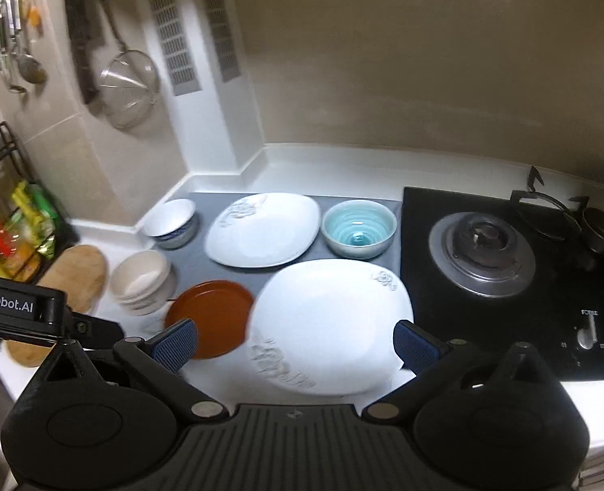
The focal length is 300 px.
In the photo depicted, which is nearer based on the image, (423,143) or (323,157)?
(423,143)

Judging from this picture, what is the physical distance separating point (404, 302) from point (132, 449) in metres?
0.384

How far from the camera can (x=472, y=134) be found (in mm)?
569

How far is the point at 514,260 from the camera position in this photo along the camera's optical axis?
41.4cm

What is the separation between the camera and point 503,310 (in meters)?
0.370

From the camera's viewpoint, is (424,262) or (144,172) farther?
(144,172)

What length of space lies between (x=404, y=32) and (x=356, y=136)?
27.1cm

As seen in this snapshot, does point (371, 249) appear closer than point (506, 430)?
No

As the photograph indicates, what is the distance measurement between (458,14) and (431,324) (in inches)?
22.41

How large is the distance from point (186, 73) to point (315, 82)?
28.0cm

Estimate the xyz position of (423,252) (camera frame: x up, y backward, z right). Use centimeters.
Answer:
(-1.1, -47.6, 19.9)

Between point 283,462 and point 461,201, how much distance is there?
625 millimetres

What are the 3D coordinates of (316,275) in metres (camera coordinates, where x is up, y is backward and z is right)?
(-0.043, -0.450, 0.021)

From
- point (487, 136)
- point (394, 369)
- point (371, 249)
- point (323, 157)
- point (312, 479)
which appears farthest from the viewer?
point (323, 157)

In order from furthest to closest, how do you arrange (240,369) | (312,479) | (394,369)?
1. (240,369)
2. (394,369)
3. (312,479)

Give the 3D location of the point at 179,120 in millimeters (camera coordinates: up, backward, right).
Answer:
(283, -612, -273)

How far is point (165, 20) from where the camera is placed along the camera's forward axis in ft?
1.456

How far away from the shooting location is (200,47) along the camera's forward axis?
482 mm

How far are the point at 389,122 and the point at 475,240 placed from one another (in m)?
0.331

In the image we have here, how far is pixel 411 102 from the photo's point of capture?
57.2cm

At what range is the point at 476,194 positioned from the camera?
0.575 metres

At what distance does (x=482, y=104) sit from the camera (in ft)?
1.691

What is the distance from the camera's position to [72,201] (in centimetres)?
58.4
